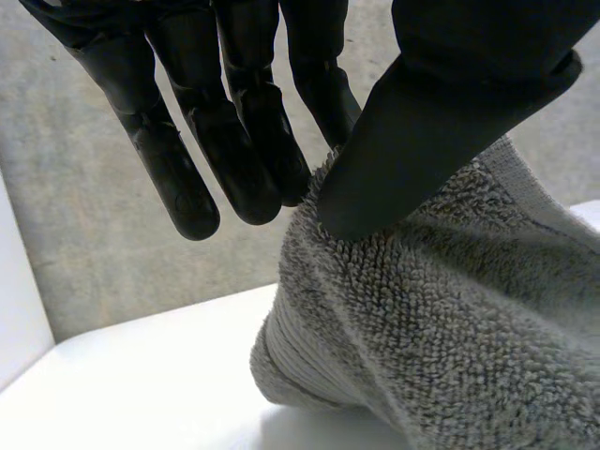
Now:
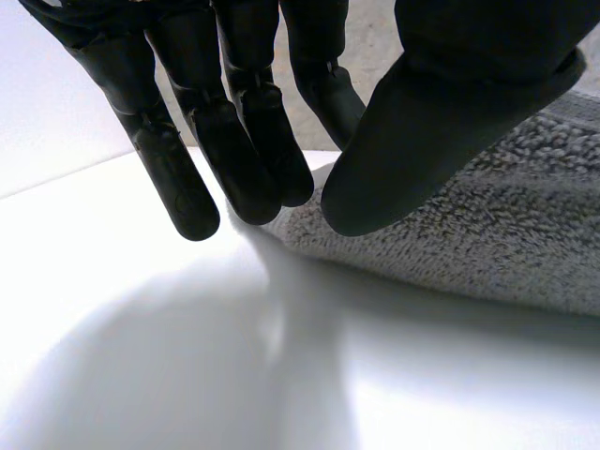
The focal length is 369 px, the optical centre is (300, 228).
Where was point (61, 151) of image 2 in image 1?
out of view
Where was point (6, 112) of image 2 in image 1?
out of view
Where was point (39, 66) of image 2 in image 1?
out of view
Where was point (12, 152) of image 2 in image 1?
out of view
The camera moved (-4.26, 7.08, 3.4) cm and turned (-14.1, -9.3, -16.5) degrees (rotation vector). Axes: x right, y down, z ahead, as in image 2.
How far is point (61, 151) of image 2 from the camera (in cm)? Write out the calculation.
Match in image 1: out of view, so can't triangulate
Estimated depth ≈ 45.6 cm
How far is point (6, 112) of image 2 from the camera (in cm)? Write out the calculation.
Match in image 1: out of view, so can't triangulate
Estimated depth ≈ 37.6 cm
